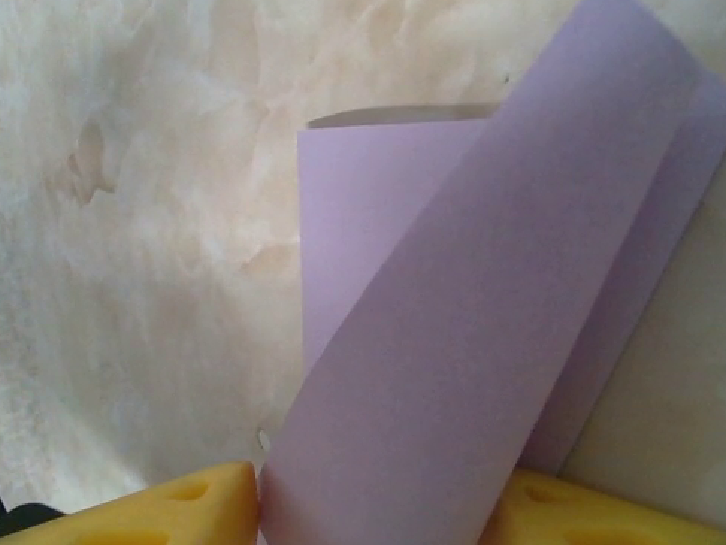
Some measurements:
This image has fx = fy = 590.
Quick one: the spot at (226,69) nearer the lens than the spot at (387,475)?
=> No.
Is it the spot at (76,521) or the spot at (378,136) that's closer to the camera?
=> The spot at (76,521).
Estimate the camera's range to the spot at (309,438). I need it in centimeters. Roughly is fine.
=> ~8 cm.
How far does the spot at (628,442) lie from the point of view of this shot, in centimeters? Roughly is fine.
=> ~8 cm.
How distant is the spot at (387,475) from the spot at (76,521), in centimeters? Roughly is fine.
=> ~4 cm.
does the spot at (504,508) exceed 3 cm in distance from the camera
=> Yes.
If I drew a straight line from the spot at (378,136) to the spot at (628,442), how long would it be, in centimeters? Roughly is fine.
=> ~6 cm.
